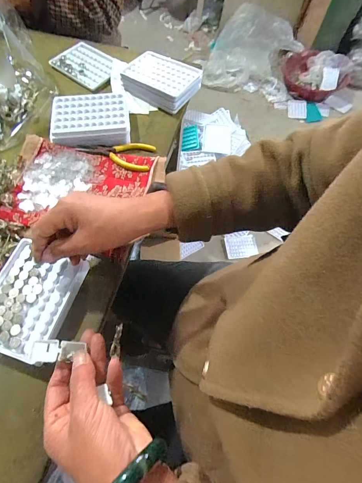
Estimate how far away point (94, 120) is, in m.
0.467
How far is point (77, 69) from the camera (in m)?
0.573
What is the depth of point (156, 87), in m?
0.520
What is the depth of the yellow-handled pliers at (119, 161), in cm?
46.6
